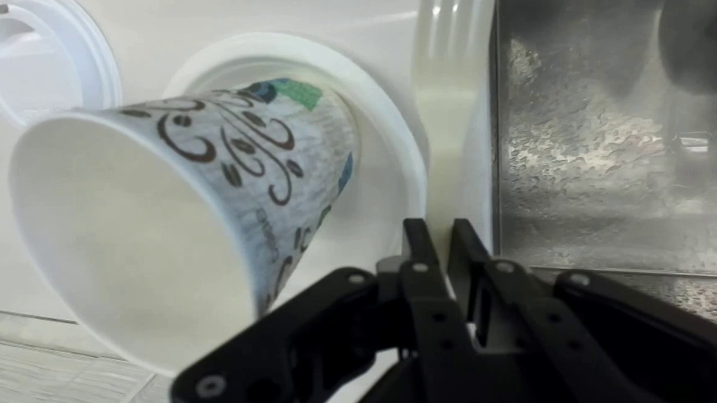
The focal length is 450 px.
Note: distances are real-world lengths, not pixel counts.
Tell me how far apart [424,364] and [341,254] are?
15.9 cm

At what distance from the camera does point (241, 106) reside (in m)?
0.147

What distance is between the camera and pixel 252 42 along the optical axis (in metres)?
0.201

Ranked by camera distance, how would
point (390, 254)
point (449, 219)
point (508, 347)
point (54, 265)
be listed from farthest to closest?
point (390, 254), point (449, 219), point (54, 265), point (508, 347)

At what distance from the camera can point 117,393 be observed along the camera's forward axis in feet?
0.985

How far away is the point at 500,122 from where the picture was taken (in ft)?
1.174

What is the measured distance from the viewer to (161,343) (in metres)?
0.148

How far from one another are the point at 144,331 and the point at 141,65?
6.01 inches

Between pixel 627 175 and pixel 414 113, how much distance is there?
0.233m

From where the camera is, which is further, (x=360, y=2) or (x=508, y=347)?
(x=360, y=2)

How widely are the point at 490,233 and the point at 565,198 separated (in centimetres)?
18.3

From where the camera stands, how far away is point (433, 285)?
0.118 m

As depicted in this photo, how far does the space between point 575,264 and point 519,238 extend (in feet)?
0.163

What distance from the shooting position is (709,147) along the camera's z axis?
324mm

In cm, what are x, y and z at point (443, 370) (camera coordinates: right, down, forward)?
(1.5, 3.0, 7.9)

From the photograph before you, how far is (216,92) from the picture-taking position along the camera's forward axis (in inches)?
6.19

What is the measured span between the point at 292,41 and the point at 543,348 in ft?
0.522

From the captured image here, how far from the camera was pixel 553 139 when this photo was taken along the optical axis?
13.86 inches

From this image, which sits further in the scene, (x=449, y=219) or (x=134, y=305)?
(x=449, y=219)

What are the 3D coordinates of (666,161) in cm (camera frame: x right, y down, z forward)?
(22.7, -3.0, 33.5)

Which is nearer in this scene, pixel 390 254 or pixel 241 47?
pixel 241 47

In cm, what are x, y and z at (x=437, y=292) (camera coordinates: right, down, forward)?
(2.0, 2.3, 11.3)

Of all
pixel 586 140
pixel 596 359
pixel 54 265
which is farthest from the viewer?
pixel 586 140
